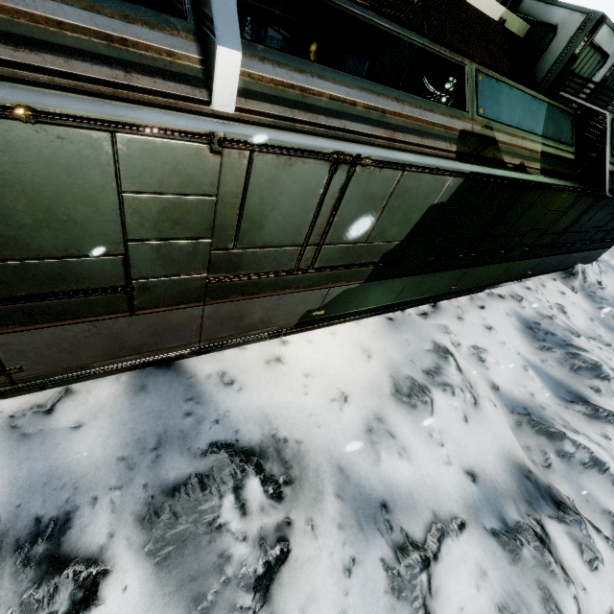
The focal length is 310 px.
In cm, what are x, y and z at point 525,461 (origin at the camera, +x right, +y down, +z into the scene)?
(367, 260, 516)

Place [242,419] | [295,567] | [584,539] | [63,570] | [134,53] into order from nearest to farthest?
[134,53], [63,570], [295,567], [242,419], [584,539]

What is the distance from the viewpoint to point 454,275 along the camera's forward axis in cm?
623

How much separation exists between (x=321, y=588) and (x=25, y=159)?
410 cm

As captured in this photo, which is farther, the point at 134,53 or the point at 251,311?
the point at 251,311

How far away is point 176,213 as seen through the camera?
2.51 metres

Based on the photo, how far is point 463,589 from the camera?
332cm

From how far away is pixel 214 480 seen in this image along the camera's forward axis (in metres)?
2.98

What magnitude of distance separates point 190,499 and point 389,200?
373 cm

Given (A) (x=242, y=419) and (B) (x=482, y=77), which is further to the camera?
(B) (x=482, y=77)

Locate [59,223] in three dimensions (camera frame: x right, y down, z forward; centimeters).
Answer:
(-175, -59, 216)

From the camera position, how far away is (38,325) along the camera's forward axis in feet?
8.87

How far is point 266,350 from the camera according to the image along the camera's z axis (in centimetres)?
463

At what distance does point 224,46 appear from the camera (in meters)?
2.10

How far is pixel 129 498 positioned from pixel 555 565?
492 cm

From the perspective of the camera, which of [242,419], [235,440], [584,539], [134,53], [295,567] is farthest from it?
[584,539]

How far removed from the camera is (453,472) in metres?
4.30

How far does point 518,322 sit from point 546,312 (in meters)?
1.40

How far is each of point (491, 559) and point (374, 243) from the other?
410 cm

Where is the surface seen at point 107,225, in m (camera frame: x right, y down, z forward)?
(-1.51, -0.62, 2.33)

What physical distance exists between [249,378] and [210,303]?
130cm

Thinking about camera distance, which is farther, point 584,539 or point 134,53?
point 584,539

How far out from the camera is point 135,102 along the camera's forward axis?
204 centimetres
